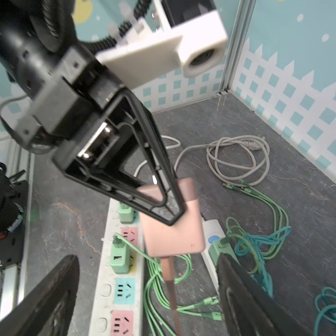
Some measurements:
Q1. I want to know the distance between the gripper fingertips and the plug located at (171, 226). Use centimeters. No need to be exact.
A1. 4 cm

